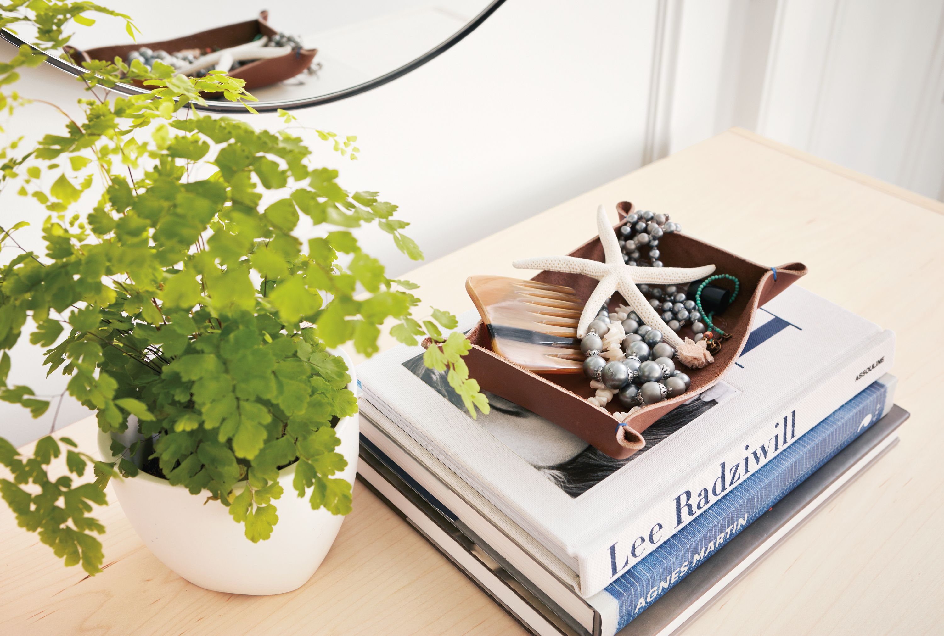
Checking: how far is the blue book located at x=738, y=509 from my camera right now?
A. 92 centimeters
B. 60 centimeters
B. 60 centimeters
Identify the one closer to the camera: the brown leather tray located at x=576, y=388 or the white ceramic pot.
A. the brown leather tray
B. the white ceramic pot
B. the white ceramic pot
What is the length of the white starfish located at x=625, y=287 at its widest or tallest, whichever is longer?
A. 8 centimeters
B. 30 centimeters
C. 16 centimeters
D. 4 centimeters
C. 16 centimeters
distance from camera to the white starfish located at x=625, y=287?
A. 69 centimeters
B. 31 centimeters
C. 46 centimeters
A. 69 centimeters
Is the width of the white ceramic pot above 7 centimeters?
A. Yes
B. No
A. Yes
